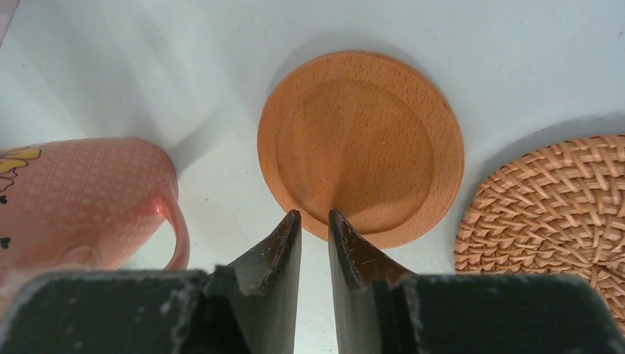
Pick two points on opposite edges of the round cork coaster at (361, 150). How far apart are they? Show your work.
Physical size ≈ 8.9 cm
Edge pixels: (258, 133), (463, 162)
Size in the image = √((463 - 258)² + (162 - 133)²) = 207 px
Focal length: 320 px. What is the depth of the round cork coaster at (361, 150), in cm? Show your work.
Depth = focal length · physical size / size in the image = 320 · 8.9 / 207 = 13.8 cm
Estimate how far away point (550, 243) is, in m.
0.12
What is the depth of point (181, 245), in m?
0.15
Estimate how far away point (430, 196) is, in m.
0.13
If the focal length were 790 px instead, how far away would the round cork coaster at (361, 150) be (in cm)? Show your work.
Depth = focal length · physical size / size in the image = 790 · 8.9 / 207 = 34.0 cm
